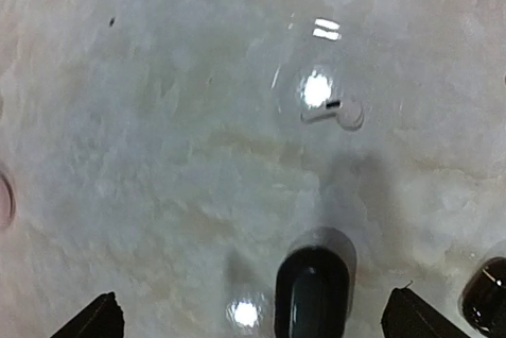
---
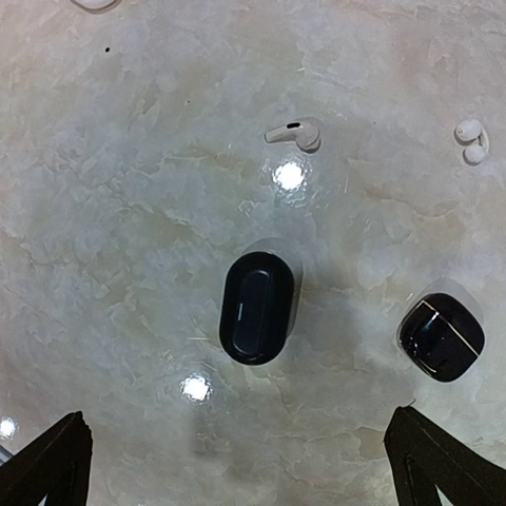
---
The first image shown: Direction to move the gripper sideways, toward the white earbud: right.
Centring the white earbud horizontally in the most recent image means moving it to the left.
